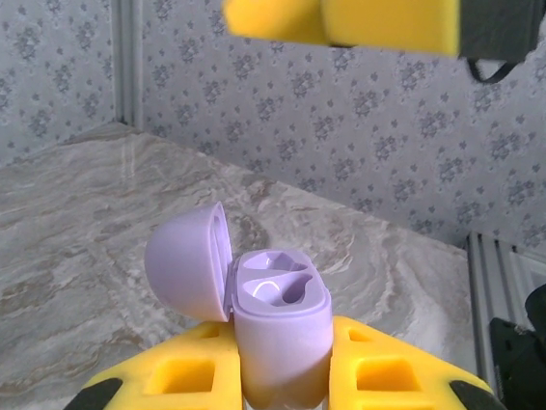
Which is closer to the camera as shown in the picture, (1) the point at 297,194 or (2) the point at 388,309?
(2) the point at 388,309

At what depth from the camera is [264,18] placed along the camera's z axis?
7.29 inches

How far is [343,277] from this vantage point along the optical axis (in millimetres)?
516

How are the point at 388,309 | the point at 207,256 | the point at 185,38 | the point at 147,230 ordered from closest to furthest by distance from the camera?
the point at 207,256
the point at 388,309
the point at 147,230
the point at 185,38

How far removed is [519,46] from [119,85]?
2.596ft

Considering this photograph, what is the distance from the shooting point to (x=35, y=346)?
0.359 meters

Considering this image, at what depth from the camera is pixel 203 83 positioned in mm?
738

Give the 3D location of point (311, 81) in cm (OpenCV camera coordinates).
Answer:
(6.7, -21.6, 65.9)

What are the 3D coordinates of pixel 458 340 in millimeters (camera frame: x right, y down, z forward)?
(228, 166, 460)

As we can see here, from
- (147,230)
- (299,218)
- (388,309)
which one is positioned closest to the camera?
(388,309)

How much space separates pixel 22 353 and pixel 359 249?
1.408 ft

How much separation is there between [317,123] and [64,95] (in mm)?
454

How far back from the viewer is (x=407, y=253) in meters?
0.586

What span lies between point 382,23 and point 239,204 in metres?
0.512

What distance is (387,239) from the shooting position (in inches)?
23.87

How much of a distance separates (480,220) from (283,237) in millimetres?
366

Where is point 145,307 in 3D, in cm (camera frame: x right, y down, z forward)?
(-14.0, 11.2, 41.8)

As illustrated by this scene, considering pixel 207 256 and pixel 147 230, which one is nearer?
pixel 207 256

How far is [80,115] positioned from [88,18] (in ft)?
0.566

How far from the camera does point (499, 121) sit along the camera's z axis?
57.9 cm

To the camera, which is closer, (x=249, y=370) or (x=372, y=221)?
(x=249, y=370)

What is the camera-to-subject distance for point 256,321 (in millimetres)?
70

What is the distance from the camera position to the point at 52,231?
0.486 meters
